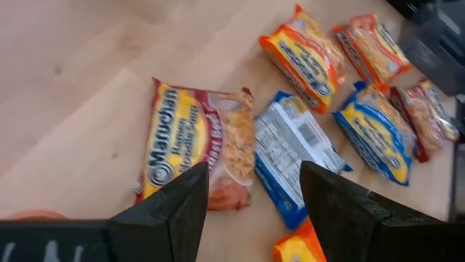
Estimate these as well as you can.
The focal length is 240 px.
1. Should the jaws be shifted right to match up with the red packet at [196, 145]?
Nope
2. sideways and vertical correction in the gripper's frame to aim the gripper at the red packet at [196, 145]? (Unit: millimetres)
left: 45, down: 28
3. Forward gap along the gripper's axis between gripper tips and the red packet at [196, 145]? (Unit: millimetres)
100
